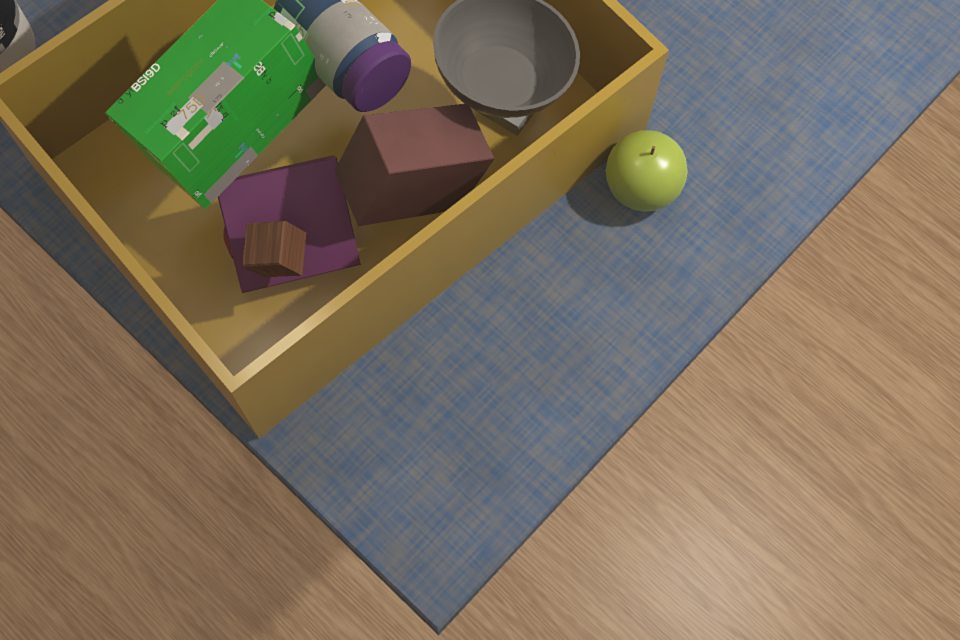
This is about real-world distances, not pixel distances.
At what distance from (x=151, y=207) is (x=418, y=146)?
245 mm

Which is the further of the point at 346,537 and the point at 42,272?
the point at 42,272

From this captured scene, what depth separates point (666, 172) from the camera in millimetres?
946

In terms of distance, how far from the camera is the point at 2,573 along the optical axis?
5.922 ft

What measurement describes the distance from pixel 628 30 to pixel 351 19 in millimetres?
205

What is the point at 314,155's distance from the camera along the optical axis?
3.295 ft

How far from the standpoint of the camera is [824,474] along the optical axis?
6.143 ft

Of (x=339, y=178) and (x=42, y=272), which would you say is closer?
(x=339, y=178)

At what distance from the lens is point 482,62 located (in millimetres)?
943

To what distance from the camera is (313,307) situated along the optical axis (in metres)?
0.960

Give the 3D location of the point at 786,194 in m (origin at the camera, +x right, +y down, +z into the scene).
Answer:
(0.248, -0.101, 1.002)

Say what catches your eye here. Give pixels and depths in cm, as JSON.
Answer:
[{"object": "cube", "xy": [274, 249], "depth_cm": 88.5}, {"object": "box", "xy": [219, 96], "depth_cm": 84.4}]

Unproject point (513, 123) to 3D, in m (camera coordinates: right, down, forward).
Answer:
(0.027, -0.158, 0.999)

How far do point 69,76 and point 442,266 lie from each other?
1.042ft

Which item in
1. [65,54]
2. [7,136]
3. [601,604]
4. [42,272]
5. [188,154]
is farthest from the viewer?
[42,272]

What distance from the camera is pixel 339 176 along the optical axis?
92.5 centimetres

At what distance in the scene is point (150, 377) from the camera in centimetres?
190.9

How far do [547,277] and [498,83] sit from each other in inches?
6.11
